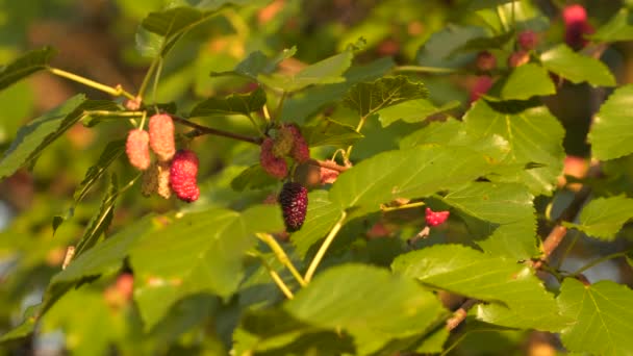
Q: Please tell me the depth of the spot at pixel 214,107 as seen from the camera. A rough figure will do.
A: approx. 60 cm
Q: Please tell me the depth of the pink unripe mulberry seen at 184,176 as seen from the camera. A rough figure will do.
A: approx. 59 cm
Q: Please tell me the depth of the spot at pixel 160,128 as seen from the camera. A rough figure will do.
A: approx. 57 cm
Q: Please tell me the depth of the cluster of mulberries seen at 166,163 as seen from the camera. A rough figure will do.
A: approx. 59 cm
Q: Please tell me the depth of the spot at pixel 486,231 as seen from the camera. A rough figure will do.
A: approx. 66 cm
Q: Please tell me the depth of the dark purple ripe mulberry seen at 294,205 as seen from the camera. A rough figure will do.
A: approx. 60 cm
